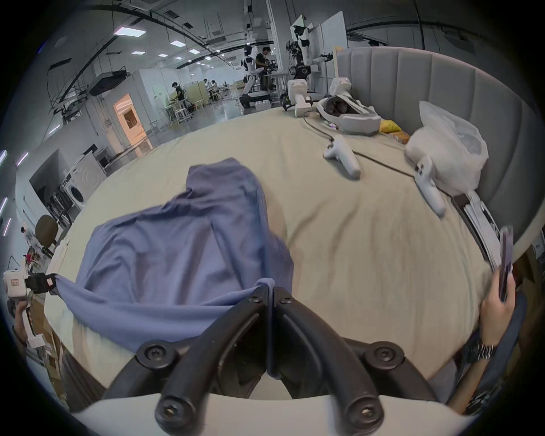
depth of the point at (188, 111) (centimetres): 442
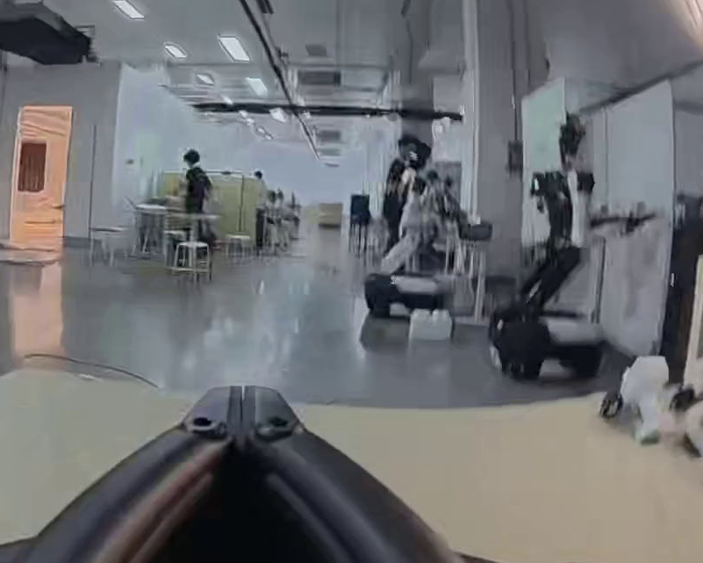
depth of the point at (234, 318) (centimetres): 412
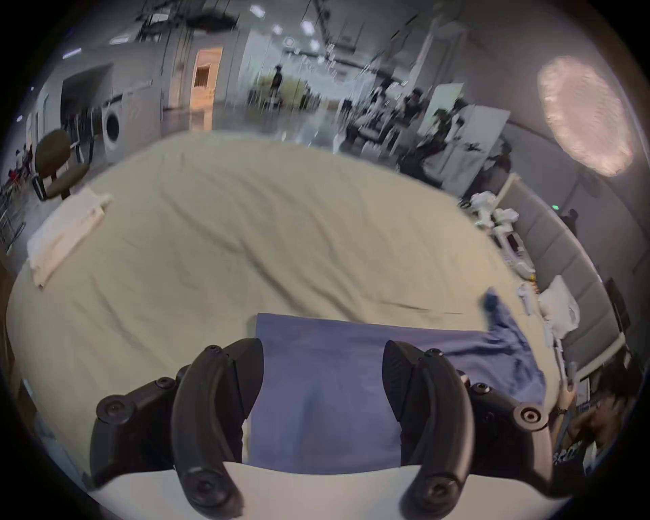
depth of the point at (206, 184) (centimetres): 36
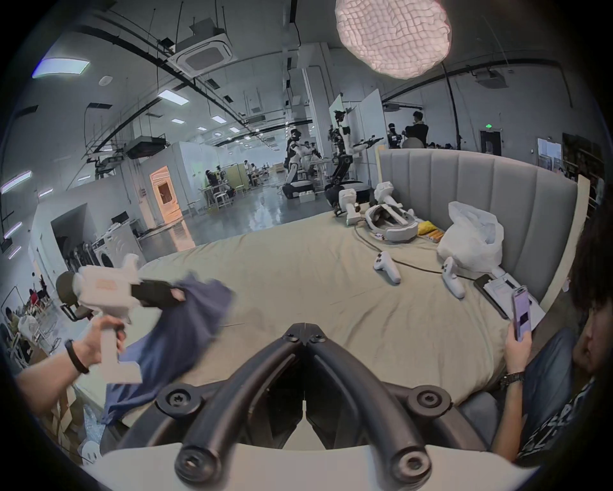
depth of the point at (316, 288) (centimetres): 55
